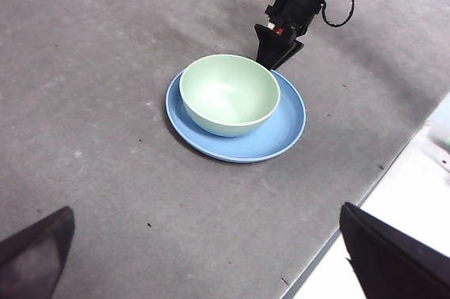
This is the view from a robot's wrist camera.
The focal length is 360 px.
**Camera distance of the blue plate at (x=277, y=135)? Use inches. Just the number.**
19.8

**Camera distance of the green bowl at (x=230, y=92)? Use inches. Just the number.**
21.2

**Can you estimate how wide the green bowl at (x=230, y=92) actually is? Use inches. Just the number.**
5.3

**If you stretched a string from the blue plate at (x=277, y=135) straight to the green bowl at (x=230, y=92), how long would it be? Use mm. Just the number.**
97

